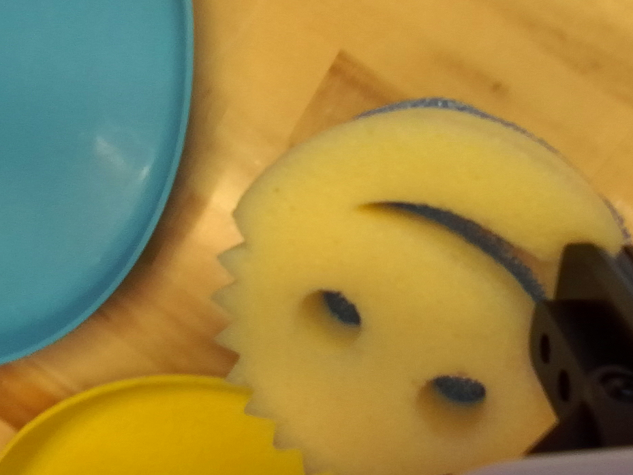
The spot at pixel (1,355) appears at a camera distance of 28.5cm.
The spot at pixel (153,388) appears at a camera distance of 29.4cm.
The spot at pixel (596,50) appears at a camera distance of 23.4cm.
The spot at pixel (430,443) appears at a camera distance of 17.6cm.
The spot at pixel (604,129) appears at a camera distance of 23.8cm.
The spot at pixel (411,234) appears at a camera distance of 15.8cm.
